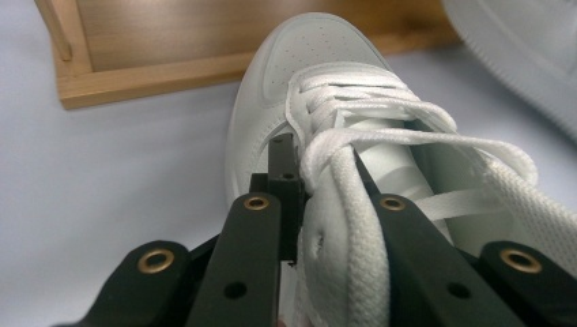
The spot at pixel x=530, y=108 — depth? Round it.
=> about 30 centimetres
camera-to-spot at pixel x=380, y=26 minus camera-to-spot at pixel x=86, y=161? Round it.
=> about 15 centimetres
How much is the distance from the spot at pixel x=380, y=26 to the spot at pixel x=293, y=194? Round it.
=> about 30 centimetres
More than 10 centimetres between the camera and the spot at pixel x=293, y=194? Yes or no?
=> no
Looking at this photo, what's the depth of the spot at pixel x=364, y=76? Round it.
=> about 15 centimetres
Could you estimate how far the spot at pixel x=174, y=51 is from the camera? Round it.
=> about 22 centimetres
